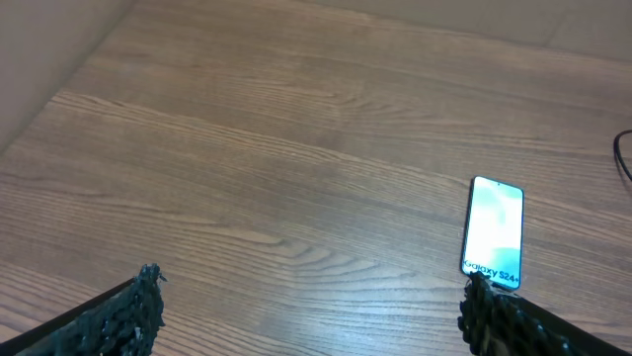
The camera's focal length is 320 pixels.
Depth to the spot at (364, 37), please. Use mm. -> about 659 mm
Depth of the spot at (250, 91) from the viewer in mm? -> about 574 mm
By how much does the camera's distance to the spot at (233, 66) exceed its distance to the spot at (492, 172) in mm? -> about 96 mm
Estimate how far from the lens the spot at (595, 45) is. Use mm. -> about 641 mm
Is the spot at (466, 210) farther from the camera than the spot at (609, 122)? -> no
